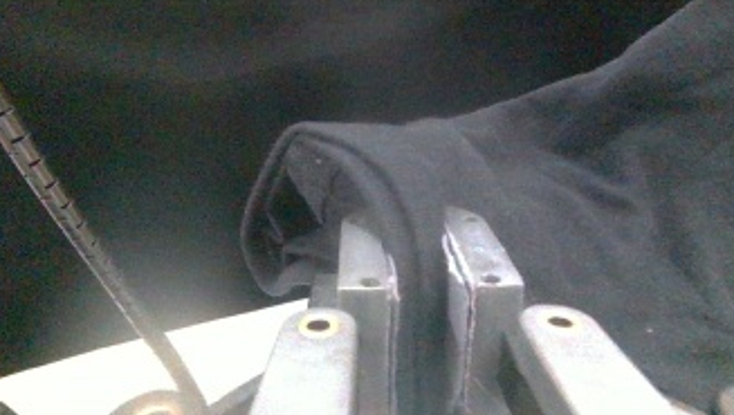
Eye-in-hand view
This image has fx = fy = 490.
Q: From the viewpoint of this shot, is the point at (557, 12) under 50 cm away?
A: no
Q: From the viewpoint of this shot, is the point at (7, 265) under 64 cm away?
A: no
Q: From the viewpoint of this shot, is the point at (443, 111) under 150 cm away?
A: yes
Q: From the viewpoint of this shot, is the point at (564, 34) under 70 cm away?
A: no
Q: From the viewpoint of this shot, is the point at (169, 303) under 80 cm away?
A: no
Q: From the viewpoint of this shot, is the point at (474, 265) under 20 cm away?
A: yes
